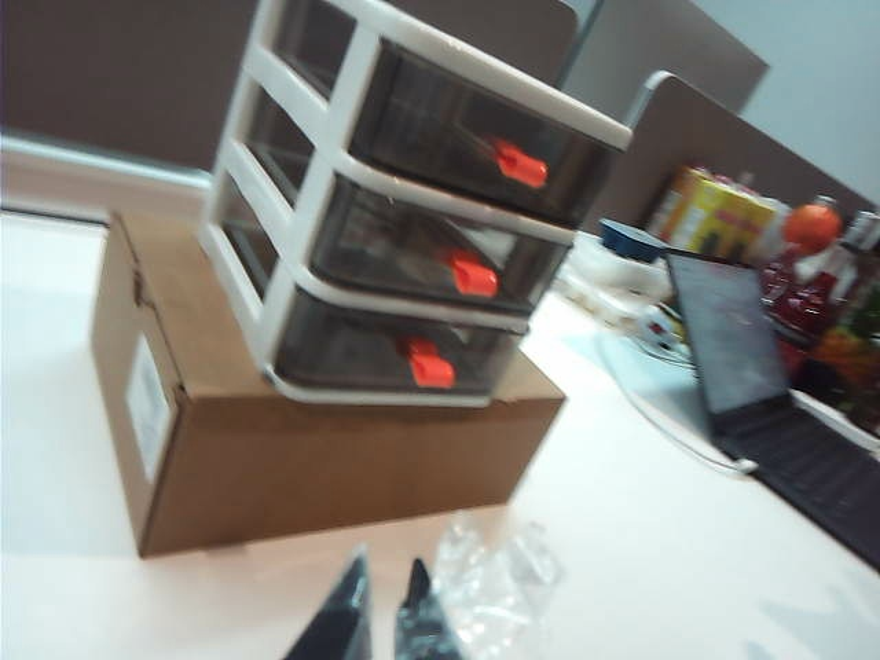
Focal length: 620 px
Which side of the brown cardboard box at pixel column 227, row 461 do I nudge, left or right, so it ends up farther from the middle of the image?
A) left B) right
B
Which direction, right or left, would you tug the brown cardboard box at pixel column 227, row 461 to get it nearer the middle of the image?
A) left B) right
B
